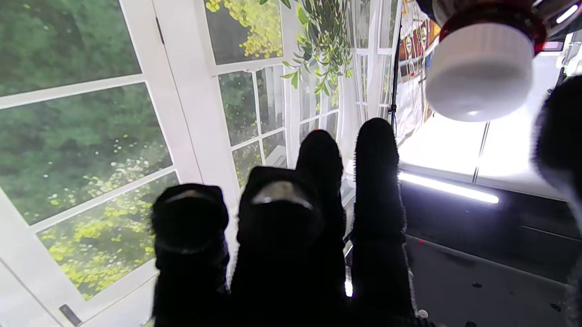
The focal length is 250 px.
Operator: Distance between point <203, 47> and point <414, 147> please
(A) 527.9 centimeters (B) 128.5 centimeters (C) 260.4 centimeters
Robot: (C)
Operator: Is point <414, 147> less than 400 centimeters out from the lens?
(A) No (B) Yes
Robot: (B)
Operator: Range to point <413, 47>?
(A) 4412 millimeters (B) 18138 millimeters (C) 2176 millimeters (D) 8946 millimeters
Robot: (C)
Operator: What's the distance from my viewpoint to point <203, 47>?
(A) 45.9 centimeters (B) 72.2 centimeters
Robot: (A)
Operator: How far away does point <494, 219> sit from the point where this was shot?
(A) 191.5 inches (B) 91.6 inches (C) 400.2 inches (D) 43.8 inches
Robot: (B)
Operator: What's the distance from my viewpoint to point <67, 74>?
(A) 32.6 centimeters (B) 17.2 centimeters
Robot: (A)
